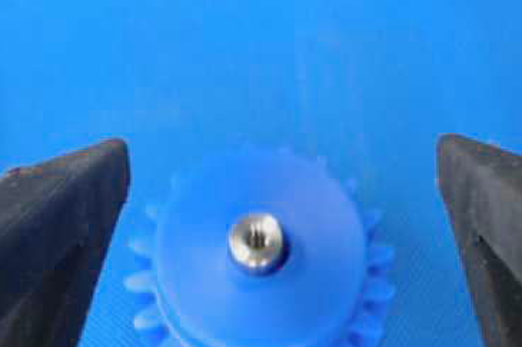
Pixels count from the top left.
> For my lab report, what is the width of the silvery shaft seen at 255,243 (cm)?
~1.2 cm
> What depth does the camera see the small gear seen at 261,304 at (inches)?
~7.9 in
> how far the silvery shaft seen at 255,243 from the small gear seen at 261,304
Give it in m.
~0.013 m
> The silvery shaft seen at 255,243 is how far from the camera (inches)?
~8.1 in
